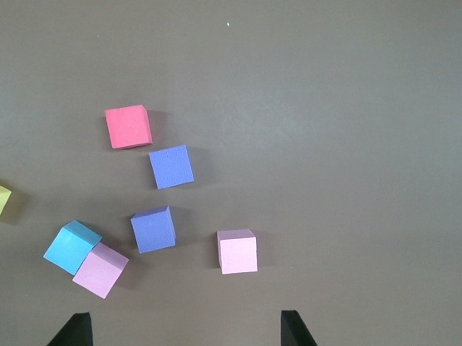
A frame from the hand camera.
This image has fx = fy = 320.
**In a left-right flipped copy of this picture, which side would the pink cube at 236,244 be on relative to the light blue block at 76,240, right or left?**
Left.

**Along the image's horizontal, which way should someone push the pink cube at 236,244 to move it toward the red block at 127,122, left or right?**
Left.

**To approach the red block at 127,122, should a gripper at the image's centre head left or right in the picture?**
Left.

